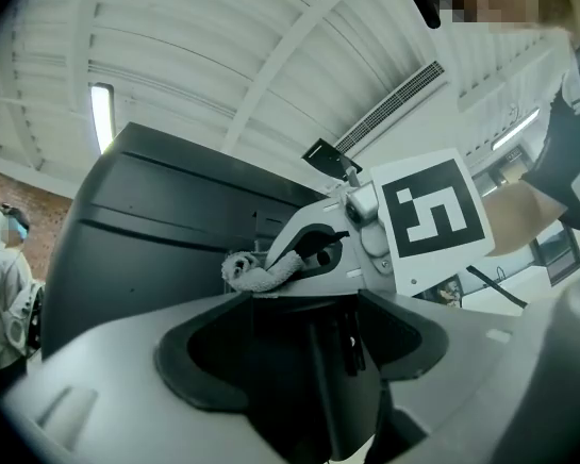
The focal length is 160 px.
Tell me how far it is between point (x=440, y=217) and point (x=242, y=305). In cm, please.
12.2 centimeters.

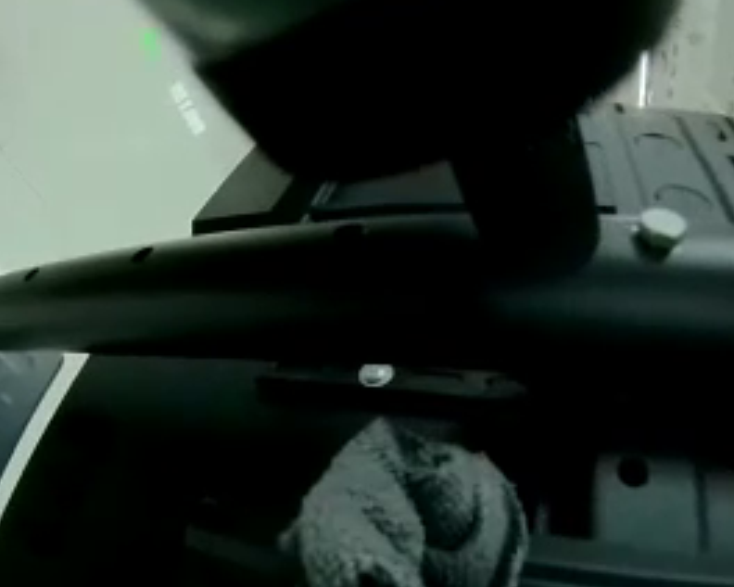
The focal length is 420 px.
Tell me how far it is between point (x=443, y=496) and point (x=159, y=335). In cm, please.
13.0 centimeters.

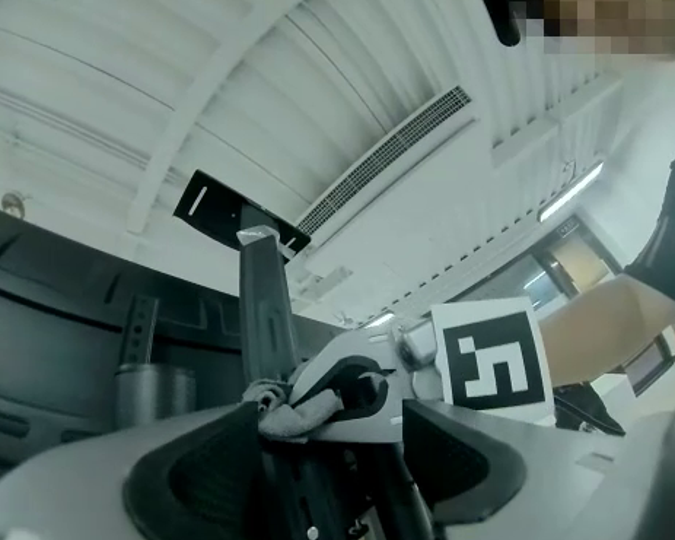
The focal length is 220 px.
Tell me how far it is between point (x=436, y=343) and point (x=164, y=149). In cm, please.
149.1 centimeters.

